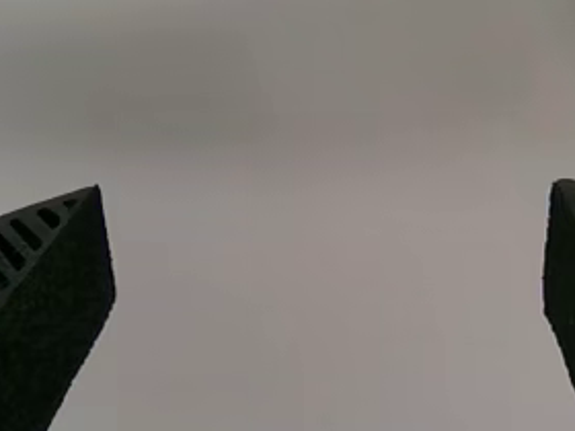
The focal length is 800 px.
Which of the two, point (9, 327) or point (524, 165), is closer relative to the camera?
point (9, 327)

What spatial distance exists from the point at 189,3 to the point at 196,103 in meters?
0.03

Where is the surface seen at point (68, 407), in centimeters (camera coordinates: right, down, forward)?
(-5.9, 5.2, 22.7)

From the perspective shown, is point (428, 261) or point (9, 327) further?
point (428, 261)

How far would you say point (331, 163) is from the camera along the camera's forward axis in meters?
0.24

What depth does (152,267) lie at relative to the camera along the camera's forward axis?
9.20 inches

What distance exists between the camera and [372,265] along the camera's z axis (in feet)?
0.80

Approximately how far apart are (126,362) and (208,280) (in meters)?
0.03

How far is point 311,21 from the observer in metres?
0.25

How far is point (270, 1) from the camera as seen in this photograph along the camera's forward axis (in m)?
0.25

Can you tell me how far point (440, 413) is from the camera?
9.48 inches

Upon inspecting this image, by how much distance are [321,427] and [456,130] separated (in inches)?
3.95

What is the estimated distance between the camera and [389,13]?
25.1cm

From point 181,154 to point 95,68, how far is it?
0.04 metres

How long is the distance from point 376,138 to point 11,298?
155mm

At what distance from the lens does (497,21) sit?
256mm

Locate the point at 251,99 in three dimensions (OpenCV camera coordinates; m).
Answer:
(-0.010, -0.035, 0.242)

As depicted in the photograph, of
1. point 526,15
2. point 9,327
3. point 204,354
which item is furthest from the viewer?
point 526,15

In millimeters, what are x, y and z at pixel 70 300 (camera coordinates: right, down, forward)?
(-33, 13, 129)

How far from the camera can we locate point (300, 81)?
9.64 inches

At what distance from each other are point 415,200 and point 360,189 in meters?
0.02

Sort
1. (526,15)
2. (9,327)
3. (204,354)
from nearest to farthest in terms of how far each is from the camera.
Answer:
(9,327) → (204,354) → (526,15)

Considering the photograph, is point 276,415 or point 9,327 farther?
point 276,415
